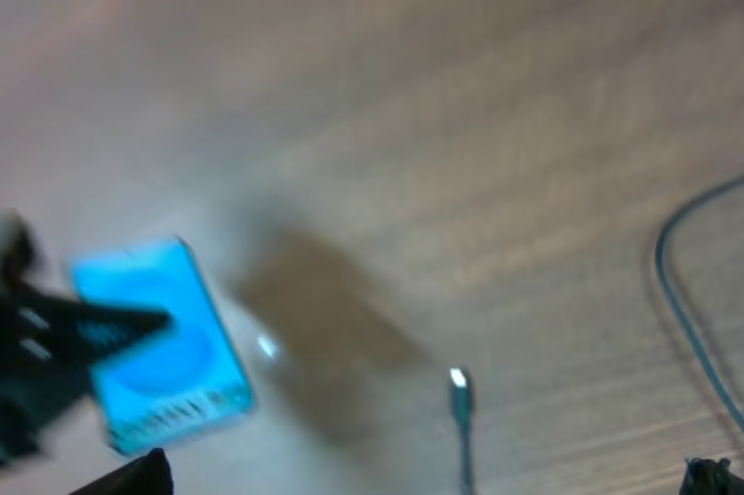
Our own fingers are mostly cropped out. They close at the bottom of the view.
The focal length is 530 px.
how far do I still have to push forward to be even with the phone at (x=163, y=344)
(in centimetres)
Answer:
around 17.9 cm
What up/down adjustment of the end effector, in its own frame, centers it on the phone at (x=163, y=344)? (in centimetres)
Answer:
7.7 cm down
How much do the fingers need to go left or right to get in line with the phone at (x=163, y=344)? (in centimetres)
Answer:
14.7 cm left
